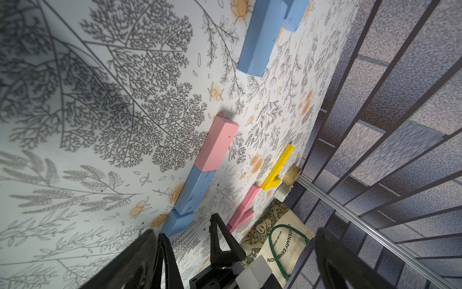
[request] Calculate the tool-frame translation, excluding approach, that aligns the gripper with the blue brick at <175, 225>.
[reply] 7.0 centimeters to the left; 8.3 centimeters down
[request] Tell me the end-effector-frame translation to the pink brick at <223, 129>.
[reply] 1.0 centimeters to the left; 2.3 centimeters up; 9.5 centimeters forward
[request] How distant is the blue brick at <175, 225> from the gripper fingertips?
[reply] Approx. 13.0 centimeters
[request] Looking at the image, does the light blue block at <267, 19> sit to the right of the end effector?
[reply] Yes
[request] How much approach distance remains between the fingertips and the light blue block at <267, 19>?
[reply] Approx. 10.3 centimeters
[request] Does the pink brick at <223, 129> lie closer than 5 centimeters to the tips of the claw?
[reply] No
